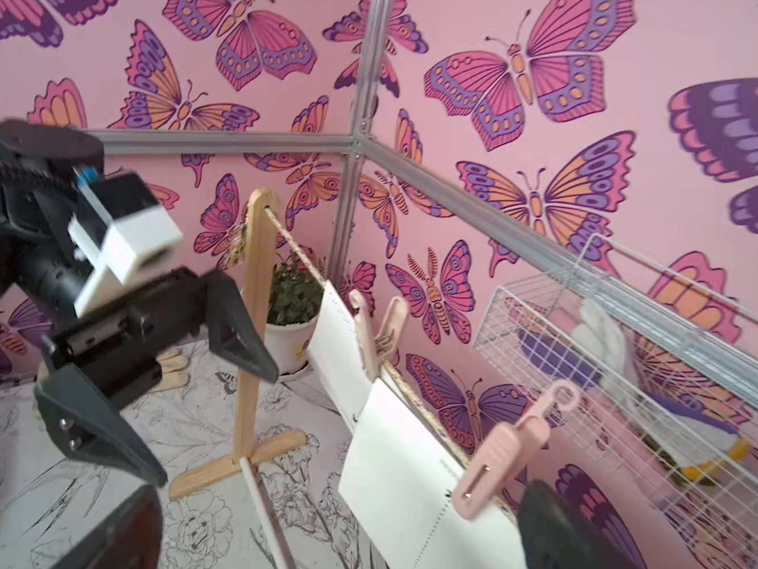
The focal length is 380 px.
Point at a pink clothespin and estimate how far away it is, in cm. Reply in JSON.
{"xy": [504, 453], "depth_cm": 17.0}
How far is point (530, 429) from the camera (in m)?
0.171
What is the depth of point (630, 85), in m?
0.434
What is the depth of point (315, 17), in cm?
68.4
